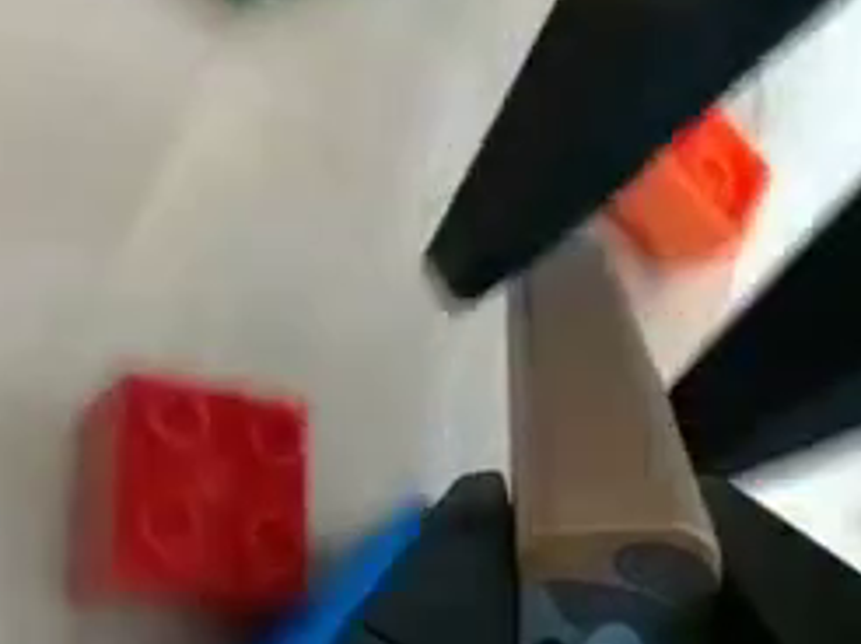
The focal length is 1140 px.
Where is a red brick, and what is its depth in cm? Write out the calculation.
Position in the image: (190, 498)
Edge pixels: (74, 490), (304, 508)
Size in pixels = √((304 - 74)² + (508 - 490)²) = 231 px
Actual size ≈ 3.4 cm
Distance from the camera = focal length · actual size / size in pixels = 1140 · 3.4 / 231 = 16.8 cm
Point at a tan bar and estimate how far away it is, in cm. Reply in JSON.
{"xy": [582, 411], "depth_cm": 10.0}
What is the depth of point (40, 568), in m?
0.17
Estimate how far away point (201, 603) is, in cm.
17.8
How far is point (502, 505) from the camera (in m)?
0.10
